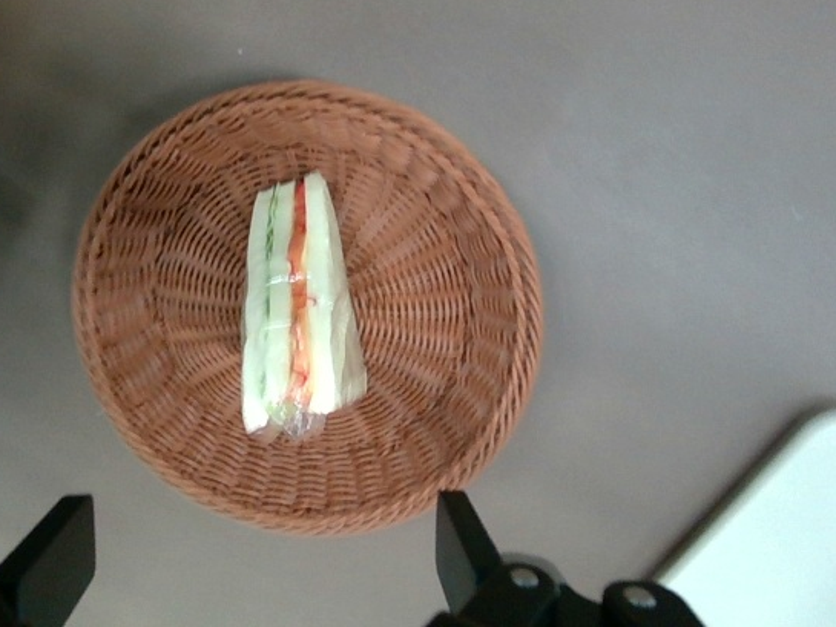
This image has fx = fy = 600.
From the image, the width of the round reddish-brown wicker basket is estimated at 291 mm.
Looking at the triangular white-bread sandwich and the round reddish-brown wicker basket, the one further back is the round reddish-brown wicker basket.
